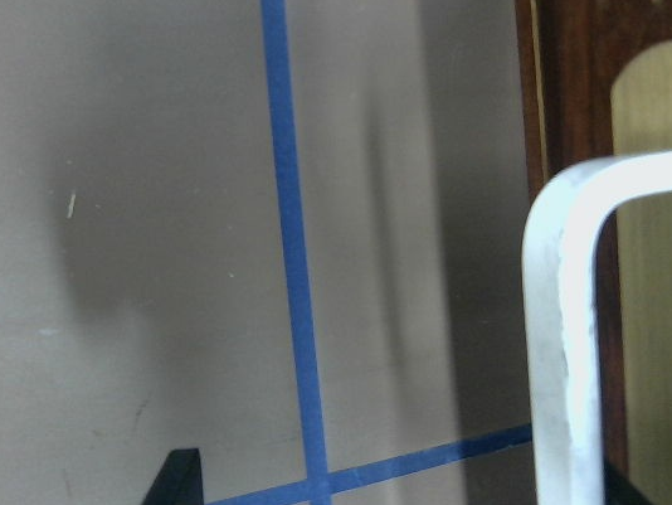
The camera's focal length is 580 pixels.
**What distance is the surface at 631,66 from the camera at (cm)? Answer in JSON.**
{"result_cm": 15.3}

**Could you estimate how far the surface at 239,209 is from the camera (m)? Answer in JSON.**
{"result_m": 0.238}

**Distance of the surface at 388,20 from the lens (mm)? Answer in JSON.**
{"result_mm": 252}

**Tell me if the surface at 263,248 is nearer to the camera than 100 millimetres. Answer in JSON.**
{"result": false}

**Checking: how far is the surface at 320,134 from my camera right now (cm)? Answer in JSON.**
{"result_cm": 24.7}

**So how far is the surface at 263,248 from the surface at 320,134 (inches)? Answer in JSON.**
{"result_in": 2.1}

